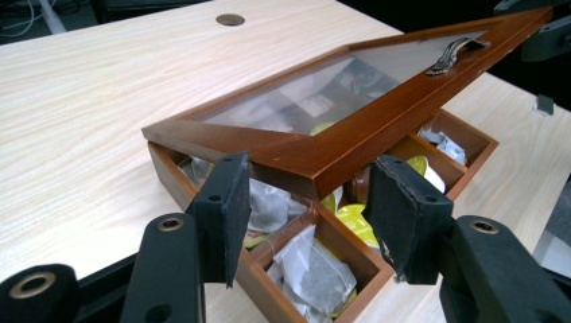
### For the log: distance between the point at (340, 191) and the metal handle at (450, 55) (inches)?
They're about 5 in apart.

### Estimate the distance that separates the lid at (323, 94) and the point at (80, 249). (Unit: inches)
About 9 in apart.

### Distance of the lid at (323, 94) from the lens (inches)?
Roughly 9 in from the viewpoint.

